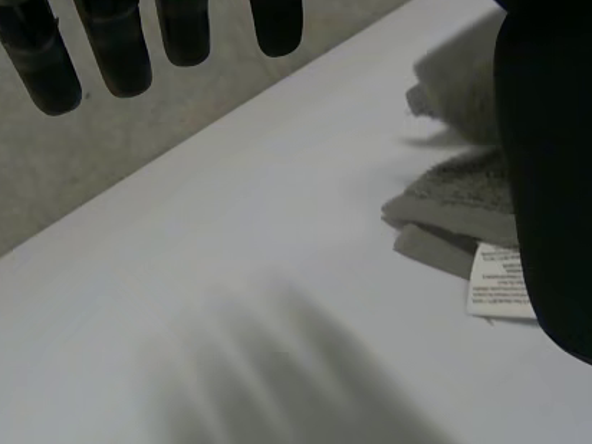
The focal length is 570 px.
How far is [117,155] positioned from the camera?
65.7 centimetres

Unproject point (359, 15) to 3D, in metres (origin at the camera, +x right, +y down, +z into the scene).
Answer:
(0.082, -0.268, 0.739)

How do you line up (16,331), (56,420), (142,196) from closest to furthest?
(56,420), (16,331), (142,196)

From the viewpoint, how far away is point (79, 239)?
0.546 meters

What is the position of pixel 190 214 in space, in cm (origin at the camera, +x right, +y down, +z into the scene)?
(-8.8, -0.6, 47.0)

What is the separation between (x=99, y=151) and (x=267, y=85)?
220mm

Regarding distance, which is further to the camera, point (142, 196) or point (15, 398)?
point (142, 196)

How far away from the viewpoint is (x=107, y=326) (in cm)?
36.3

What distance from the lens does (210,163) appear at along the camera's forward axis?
22.14 inches

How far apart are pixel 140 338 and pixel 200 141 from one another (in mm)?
354

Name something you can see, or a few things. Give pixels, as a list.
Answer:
- white label (500, 285)

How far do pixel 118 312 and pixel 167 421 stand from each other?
5.32 inches

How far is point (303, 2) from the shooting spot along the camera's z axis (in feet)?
2.307

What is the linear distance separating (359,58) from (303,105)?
101 mm

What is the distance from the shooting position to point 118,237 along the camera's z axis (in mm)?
501

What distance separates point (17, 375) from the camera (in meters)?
0.361

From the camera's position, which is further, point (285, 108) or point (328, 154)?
point (285, 108)

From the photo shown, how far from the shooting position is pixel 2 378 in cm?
36.7
